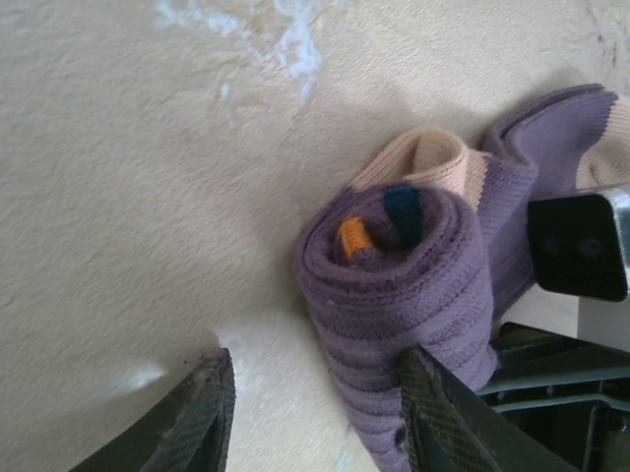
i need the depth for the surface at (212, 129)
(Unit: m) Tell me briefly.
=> Approximately 0.084 meters.
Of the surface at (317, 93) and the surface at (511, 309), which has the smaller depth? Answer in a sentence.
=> The surface at (317, 93) is closer.
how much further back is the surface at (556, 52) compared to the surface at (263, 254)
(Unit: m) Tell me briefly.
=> Something like 0.074 meters.
